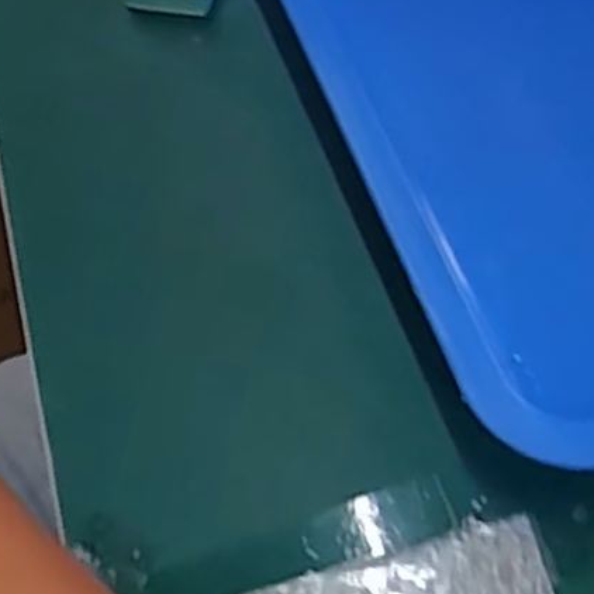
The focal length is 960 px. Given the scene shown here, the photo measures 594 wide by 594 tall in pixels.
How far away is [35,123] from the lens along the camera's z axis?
39.5cm

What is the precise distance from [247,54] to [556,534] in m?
0.22

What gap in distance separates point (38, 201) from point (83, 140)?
0.03 metres

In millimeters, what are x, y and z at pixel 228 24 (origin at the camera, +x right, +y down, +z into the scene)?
(-29, -116, 401)

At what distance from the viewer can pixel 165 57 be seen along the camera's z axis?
40.5 centimetres

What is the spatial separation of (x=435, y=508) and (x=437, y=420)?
28 mm

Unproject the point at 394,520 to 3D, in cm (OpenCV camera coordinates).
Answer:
(3.1, 6.9, 30.5)

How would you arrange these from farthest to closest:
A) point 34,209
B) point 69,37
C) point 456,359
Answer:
point 69,37 > point 34,209 > point 456,359

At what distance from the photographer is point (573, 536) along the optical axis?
29.6 cm

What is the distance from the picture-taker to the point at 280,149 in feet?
1.20

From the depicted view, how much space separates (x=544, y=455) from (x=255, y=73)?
0.20 m

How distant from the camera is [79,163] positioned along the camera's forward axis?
1.254 feet

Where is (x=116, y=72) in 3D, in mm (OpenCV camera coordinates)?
(-76, -95, 406)

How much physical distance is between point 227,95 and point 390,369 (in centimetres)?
13.6

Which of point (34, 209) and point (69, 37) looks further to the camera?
point (69, 37)

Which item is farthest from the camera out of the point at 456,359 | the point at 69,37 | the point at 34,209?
the point at 69,37

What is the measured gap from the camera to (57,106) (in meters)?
0.40

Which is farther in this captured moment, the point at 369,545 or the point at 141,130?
the point at 141,130

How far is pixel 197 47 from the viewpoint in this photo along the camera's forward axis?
1.325 ft

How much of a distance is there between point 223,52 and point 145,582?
211 mm

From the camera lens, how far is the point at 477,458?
0.31 m

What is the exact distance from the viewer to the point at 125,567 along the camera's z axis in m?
0.30
